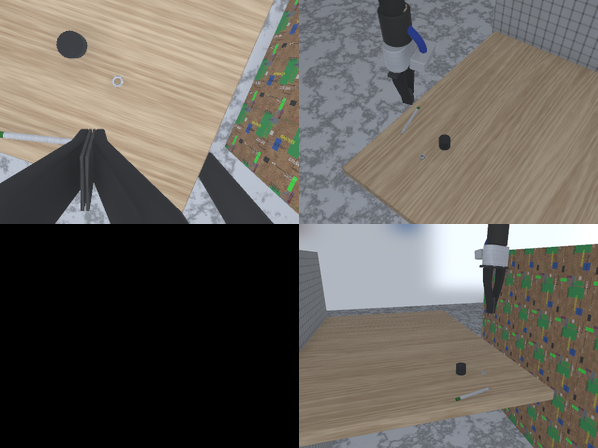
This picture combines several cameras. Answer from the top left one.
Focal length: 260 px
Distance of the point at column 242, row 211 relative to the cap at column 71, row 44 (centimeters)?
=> around 55.0 centimeters
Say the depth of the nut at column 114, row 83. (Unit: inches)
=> around 12.7 inches
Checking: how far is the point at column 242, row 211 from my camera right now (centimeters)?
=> around 64.0 centimeters
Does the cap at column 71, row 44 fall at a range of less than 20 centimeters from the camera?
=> no
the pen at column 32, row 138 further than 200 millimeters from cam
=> yes
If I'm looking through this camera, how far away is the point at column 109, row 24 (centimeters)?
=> around 31.4 centimeters
